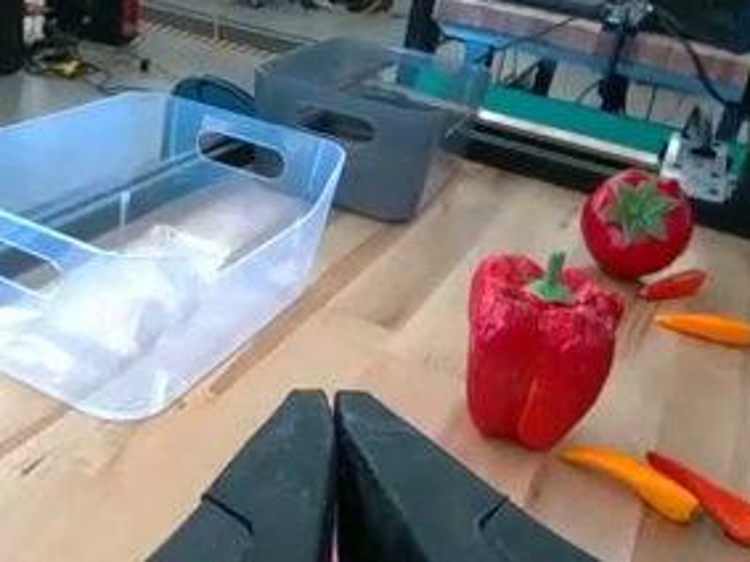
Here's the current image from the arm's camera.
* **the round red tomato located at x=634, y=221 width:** 6.5 centimetres
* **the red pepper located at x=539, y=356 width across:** 5.7 centimetres
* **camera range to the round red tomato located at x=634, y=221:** 52.8 centimetres
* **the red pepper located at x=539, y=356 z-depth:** 34.8 centimetres
